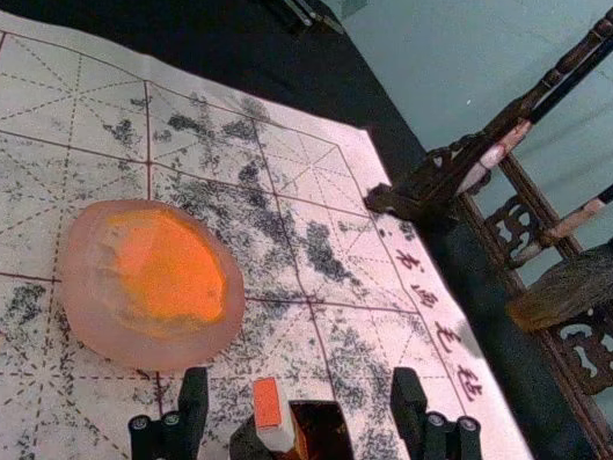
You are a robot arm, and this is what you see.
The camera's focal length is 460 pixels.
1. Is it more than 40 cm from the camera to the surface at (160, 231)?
no
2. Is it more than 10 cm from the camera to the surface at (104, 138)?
yes
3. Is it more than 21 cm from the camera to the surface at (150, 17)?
yes
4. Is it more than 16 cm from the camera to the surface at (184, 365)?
yes
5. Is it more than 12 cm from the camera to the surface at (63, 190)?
yes
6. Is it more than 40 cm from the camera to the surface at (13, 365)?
no
